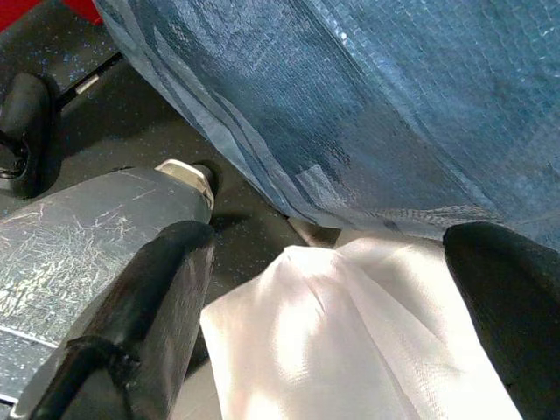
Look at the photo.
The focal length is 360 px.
the point at <262, 248> camera depth - 0.658 m
the point at <56, 77> camera depth - 0.557 m
the point at <25, 33> camera depth - 0.541 m
the point at <512, 84> camera depth - 0.087 m
the point at <266, 254> camera depth - 0.661 m
the point at <417, 108> camera depth - 0.109 m
